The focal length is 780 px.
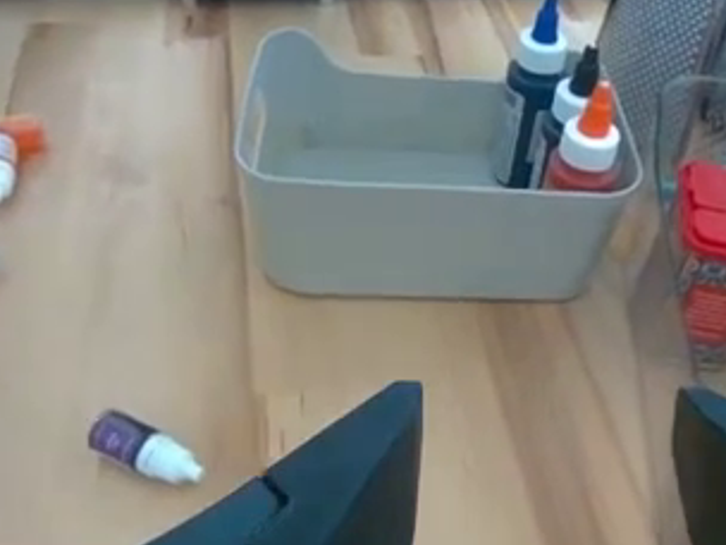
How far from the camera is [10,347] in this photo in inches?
15.53

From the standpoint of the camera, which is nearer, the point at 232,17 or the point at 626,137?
the point at 626,137

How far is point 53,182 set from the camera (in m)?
0.481

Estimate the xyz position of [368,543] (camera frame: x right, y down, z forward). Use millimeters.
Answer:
(1, 27, 77)

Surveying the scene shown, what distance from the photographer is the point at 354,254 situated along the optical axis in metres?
0.387

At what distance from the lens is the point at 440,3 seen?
656 mm

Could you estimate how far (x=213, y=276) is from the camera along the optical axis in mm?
428

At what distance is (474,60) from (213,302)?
0.298 meters

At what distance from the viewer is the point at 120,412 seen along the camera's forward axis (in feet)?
1.144

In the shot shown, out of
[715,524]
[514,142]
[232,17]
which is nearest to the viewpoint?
[715,524]

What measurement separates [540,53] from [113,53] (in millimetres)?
319

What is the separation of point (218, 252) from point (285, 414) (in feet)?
0.375

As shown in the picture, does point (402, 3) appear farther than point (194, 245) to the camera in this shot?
Yes

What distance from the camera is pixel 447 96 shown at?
0.470 meters

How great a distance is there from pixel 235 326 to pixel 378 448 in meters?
0.328

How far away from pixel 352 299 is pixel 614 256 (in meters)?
0.157

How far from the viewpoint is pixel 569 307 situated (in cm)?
41.4

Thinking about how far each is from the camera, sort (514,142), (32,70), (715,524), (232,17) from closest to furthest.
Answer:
(715,524)
(514,142)
(32,70)
(232,17)

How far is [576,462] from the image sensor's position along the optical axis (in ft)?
1.134

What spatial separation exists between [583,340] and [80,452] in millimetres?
242

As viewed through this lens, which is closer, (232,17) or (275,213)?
(275,213)

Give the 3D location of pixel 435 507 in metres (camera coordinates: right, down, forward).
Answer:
(0.032, 0.101, 0.332)

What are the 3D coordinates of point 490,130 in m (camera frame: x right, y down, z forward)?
(0.081, -0.090, 0.484)
